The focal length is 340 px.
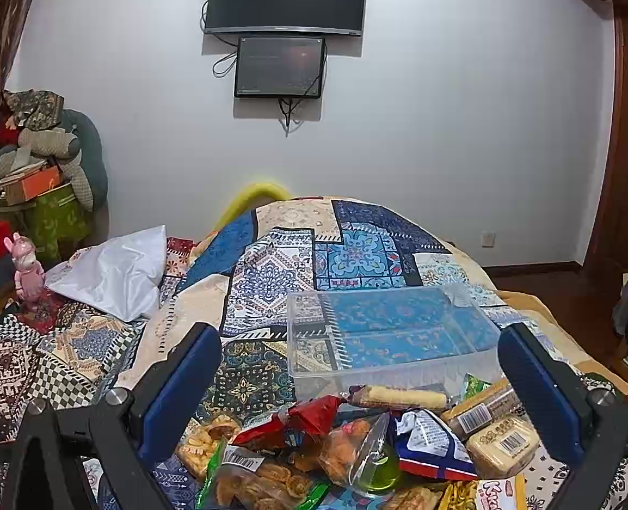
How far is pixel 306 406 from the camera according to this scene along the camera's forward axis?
27.2cm

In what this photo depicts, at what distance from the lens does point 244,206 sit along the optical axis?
1.60m

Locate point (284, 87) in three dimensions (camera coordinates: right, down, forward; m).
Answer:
(-0.146, -0.723, 1.333)

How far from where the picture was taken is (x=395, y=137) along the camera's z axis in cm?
152.1

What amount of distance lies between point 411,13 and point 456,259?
1281 mm

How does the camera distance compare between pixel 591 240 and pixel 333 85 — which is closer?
pixel 333 85

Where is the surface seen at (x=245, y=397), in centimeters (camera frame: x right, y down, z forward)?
(-8.8, 17.3, 37.8)

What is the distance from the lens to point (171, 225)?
64.86 inches

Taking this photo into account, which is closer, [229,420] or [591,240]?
[229,420]

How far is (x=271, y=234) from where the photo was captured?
73.3 cm

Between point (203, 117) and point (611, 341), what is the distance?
236.4 cm

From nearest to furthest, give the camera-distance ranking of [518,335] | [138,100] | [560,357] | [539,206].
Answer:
[518,335]
[560,357]
[138,100]
[539,206]

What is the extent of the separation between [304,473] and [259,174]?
4.774 ft

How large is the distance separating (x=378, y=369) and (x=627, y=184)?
213.5 cm

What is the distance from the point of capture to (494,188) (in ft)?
5.39

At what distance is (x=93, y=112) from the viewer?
4.502 ft

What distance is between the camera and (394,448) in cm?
25.6

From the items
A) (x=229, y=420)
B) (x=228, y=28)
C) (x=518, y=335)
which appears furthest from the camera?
(x=228, y=28)

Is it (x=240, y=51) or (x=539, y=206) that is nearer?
(x=240, y=51)

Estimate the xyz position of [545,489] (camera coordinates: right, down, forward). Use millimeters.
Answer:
(212, 240, 207)

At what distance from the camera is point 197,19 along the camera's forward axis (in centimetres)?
123.6

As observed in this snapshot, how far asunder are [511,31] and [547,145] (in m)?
0.71

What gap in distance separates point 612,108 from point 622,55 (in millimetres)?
390
